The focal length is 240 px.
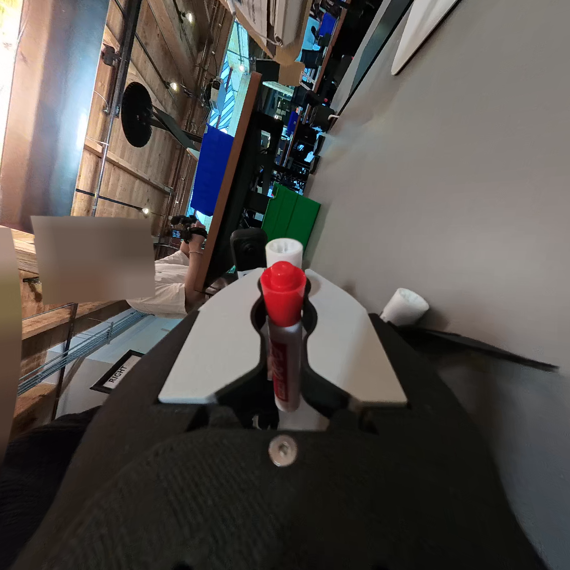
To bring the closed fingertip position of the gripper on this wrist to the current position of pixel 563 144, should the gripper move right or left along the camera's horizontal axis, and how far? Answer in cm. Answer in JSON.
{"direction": "right", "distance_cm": 10.7}

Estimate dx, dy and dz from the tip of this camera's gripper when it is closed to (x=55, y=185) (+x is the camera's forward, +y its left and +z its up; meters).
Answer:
(1.946, 2.011, 0.864)

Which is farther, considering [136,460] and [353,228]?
[353,228]

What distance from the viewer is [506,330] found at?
93 mm

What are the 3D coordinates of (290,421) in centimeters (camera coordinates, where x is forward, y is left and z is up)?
(29.8, -0.7, -17.0)

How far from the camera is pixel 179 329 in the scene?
0.283 ft

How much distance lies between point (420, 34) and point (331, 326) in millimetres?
329

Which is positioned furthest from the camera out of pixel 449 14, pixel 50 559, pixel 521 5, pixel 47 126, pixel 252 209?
pixel 47 126

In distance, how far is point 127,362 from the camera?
3.202 feet

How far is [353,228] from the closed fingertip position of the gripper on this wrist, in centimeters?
16.9

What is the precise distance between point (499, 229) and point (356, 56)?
0.714 m

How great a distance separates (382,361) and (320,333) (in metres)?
0.022

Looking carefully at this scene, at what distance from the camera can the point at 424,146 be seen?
18.4 cm

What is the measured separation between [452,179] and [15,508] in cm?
46.4

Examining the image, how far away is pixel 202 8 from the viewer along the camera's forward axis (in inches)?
189.60

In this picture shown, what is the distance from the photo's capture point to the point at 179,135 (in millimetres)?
1207

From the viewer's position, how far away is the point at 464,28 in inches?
6.98

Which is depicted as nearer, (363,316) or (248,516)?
(248,516)

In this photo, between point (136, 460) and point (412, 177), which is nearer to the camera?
point (136, 460)

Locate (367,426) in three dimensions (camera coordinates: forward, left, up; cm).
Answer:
(6.3, -2.2, -3.7)

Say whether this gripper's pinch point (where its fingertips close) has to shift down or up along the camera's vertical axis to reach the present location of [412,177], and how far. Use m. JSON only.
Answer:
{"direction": "up", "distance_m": 0.078}

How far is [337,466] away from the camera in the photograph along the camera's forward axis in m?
0.048

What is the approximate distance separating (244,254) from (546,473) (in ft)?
0.896

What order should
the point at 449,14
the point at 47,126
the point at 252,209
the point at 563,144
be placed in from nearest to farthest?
the point at 563,144 → the point at 449,14 → the point at 252,209 → the point at 47,126

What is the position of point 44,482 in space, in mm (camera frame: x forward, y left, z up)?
(254, 256, -210)

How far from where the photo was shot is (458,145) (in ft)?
0.487

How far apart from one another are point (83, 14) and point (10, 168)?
1351mm
